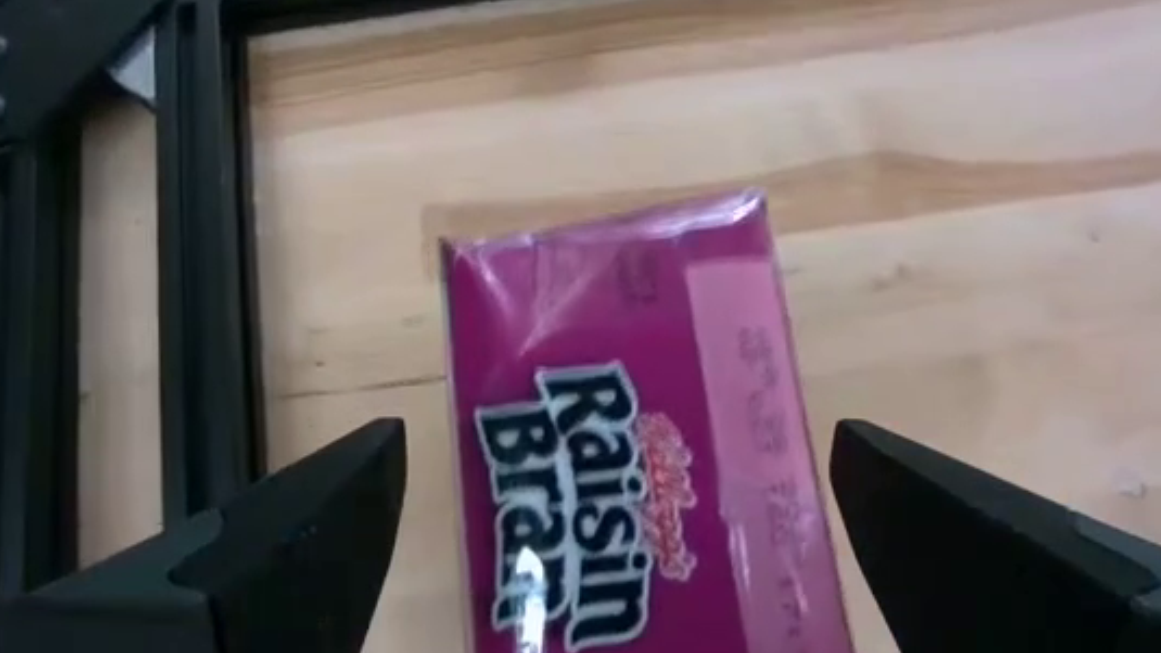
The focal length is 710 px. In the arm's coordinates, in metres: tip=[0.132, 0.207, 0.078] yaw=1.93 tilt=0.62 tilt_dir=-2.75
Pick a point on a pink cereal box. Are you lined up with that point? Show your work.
Pink cereal box: at (623, 476)
Spot straight below the gripper: (629, 453)
Offset right in the image ≈ -0.003 m
Offset up in the image ≈ -0.005 m
Image right, in the arm's axes = (cos(yaw), sin(yaw)) = (cos(1.93), sin(1.93)) = (-0.352, 0.936)
Image up, in the arm's axes = (-sin(yaw), cos(yaw)) = (-0.936, -0.352)
Move = offset right · image right + offset up · image up = -0.003 · (-0.352, 0.936) + (-0.005) · (-0.936, -0.352) = (0.006, -0.001) m
Goal = tip + move = (0.132, 0.207) + (0.006, -0.001) = (0.138, 0.206) m
Distance to move = √(0.006² + (-0.001)²) = 0.006 m
Lined up (within 0.02 m)? 0.006 < 0.02, so yes
